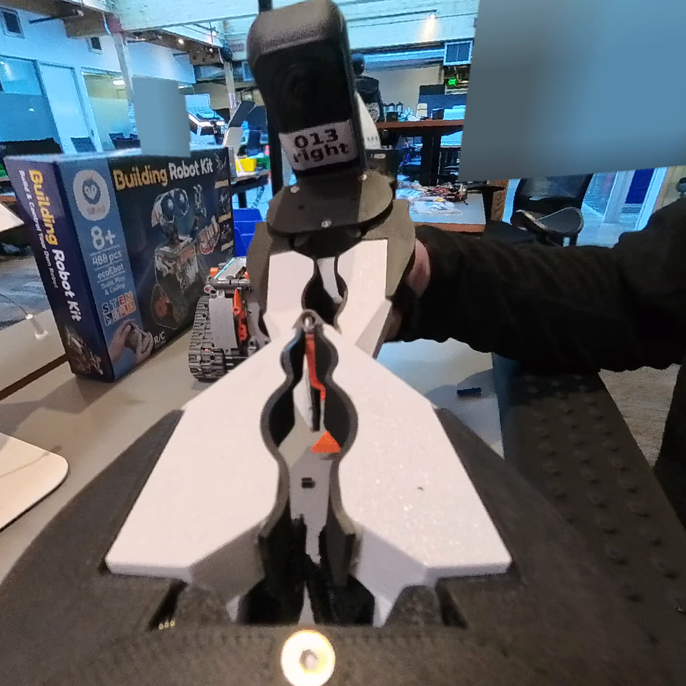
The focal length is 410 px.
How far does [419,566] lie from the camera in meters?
0.06

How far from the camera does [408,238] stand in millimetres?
218

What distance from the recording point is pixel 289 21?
0.19 meters

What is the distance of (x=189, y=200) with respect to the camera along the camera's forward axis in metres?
0.54

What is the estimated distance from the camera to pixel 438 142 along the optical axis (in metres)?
2.90

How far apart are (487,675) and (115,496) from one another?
6.3cm

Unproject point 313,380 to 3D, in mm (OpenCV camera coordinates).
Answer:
(-12, 14, 150)

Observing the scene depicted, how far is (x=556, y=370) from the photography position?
42.9 cm

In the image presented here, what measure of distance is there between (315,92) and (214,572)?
0.21 metres

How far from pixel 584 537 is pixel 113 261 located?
47.0 centimetres

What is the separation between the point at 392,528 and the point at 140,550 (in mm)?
40

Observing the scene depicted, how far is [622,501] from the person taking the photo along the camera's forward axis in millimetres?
280

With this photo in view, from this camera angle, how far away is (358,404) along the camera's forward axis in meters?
0.10

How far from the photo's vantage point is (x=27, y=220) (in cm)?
37.5

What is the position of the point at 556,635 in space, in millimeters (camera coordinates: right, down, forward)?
(28, 39, 55)

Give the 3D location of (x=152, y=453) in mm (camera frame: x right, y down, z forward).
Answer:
(-39, 22, 79)

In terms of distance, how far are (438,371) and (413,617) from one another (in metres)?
0.43

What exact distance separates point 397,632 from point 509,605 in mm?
18
